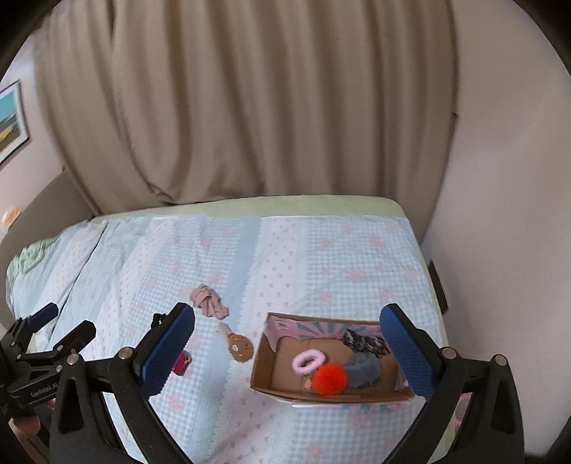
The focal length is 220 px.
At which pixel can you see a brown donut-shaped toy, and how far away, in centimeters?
(239, 347), 47.1 centimeters

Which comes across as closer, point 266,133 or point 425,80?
point 425,80

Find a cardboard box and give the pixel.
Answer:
(262, 360)

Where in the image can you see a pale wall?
(499, 214)

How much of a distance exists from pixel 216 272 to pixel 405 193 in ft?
2.61

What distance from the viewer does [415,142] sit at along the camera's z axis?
650mm

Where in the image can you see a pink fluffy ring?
(308, 360)

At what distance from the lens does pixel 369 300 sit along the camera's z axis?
0.54 m

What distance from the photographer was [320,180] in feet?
2.90

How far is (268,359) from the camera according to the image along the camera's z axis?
0.43 meters

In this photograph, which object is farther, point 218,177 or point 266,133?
point 218,177

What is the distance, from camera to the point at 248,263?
681mm

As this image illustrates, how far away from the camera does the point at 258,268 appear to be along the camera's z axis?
2.179 feet

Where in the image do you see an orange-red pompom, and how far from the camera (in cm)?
[330, 379], 37.1 cm

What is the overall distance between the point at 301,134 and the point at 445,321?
3.015 feet

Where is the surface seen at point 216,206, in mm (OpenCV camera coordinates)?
(-313, -164, 924)

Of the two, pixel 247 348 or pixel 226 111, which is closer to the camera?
pixel 247 348

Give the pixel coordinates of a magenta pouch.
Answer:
[180, 364]

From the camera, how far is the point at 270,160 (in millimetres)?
842

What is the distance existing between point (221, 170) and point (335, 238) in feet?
1.80

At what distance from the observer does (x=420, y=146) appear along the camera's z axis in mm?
651

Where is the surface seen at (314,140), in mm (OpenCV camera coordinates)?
(106, -393, 764)

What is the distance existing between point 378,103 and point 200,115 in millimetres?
671
